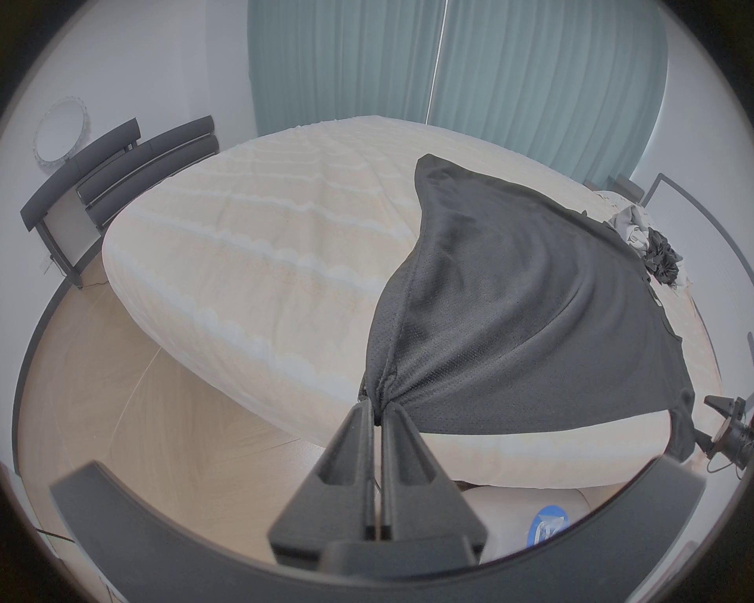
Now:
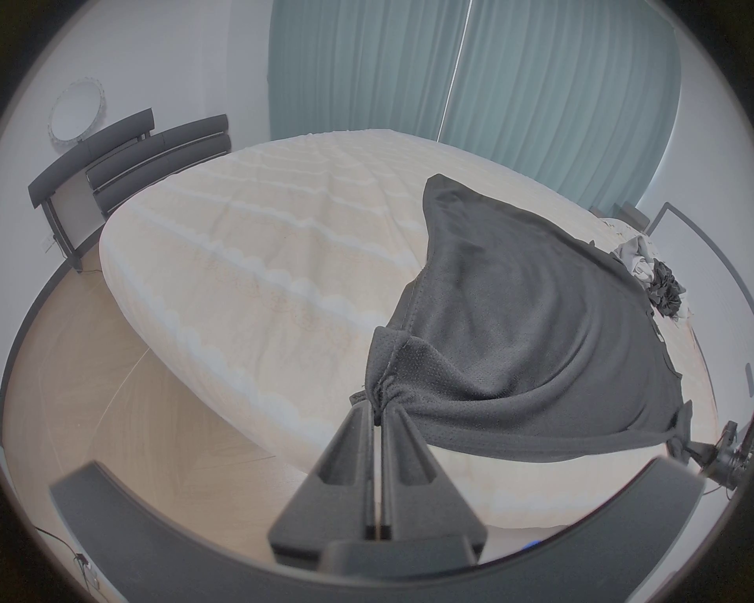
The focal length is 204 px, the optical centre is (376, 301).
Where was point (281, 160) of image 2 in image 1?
[274, 153]
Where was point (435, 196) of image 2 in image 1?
[426, 174]
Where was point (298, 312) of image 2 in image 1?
[307, 282]
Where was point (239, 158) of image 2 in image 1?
[232, 155]
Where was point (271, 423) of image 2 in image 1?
[290, 381]
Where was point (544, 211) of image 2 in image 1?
[536, 184]
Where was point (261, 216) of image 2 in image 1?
[262, 205]
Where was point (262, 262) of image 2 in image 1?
[269, 243]
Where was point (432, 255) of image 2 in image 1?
[426, 226]
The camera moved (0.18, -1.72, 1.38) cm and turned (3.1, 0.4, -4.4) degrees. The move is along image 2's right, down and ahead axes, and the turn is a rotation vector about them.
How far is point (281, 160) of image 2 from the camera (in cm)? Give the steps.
Match in image 1: (274, 153)
Lens distortion: too large to triangulate
Estimated depth ~ 34.8 cm
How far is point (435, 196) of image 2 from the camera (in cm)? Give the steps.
Match in image 1: (426, 174)
Lens distortion: too large to triangulate
Estimated depth ~ 26.8 cm
